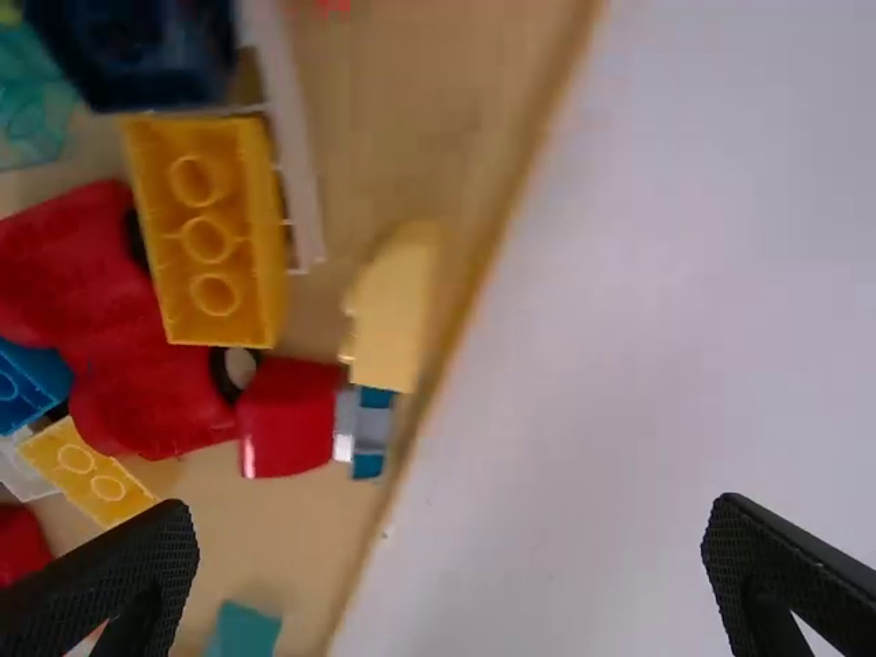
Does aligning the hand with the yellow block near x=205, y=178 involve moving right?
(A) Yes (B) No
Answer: (B)
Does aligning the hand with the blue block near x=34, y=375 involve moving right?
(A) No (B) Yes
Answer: (A)
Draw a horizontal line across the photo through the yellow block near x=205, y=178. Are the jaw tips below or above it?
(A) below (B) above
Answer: (A)
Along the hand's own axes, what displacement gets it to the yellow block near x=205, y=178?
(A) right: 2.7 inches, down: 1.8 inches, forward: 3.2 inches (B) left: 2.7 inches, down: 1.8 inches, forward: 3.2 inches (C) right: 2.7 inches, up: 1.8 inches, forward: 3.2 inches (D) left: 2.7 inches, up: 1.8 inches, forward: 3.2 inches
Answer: (D)
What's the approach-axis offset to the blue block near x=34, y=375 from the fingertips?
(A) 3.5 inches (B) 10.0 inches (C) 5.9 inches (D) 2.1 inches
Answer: (A)
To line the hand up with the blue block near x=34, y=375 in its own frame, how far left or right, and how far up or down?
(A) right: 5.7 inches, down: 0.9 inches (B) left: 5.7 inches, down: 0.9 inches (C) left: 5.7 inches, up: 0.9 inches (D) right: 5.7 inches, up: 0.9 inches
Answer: (B)
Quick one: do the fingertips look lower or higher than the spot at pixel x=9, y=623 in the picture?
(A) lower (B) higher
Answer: (B)
